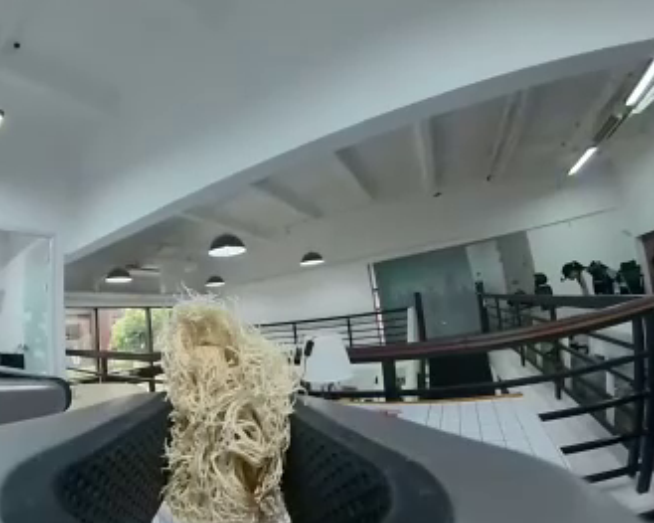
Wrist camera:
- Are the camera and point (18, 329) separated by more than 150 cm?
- Yep
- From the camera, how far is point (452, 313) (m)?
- 7.079 m
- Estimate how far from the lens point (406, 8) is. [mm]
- 1553 mm
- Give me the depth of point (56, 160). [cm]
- 255.1 cm
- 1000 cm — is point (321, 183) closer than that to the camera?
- Yep
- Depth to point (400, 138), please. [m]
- 4.812 m
